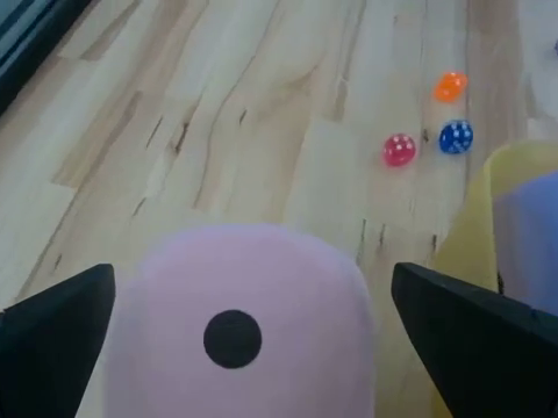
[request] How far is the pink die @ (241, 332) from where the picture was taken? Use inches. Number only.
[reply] 4.3
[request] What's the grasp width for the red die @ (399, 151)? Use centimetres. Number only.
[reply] 1.8
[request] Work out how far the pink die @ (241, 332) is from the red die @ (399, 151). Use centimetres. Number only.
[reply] 16.5
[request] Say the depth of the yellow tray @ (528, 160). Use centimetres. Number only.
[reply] 14.6
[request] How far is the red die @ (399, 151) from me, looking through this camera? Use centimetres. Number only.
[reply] 22.1
